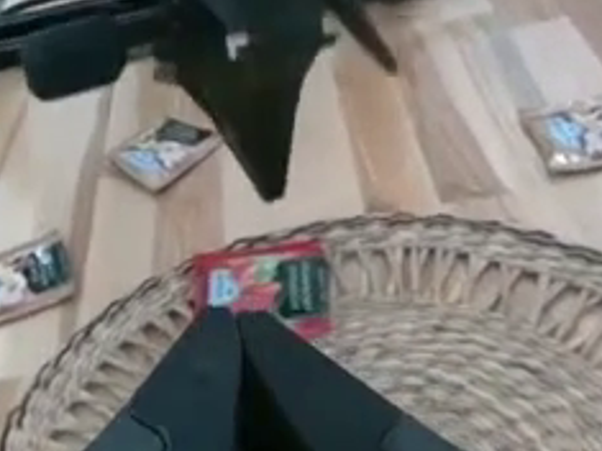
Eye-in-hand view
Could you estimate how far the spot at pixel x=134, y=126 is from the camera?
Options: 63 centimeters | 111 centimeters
63 centimeters
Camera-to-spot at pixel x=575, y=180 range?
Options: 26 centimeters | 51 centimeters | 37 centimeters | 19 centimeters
51 centimeters
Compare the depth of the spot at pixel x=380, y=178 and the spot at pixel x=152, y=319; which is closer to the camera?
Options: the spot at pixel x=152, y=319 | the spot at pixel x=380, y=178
the spot at pixel x=152, y=319
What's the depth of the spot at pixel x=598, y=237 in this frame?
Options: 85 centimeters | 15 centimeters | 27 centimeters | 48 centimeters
48 centimeters
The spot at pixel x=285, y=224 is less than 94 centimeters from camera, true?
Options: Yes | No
Yes
